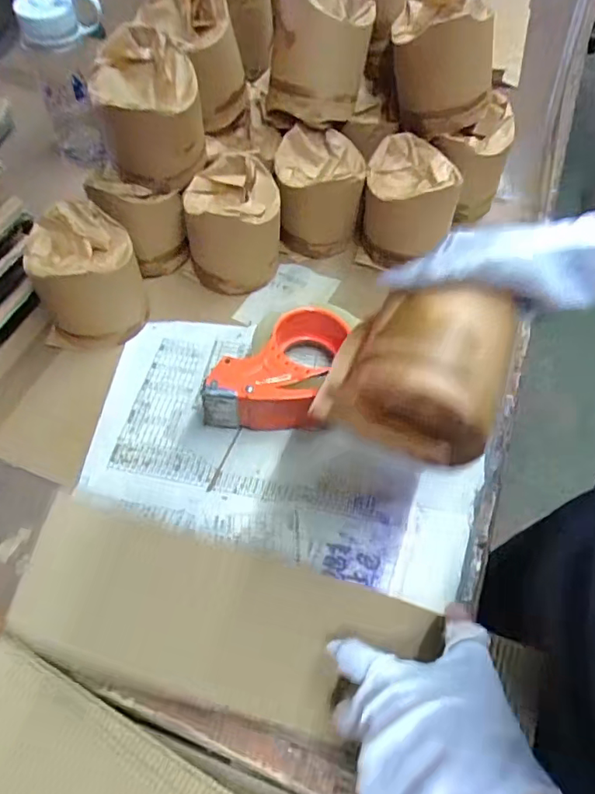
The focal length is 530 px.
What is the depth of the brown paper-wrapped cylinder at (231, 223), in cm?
60.7
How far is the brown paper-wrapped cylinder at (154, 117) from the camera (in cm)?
54.4
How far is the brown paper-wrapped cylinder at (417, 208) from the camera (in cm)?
62.4
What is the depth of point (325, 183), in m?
0.59
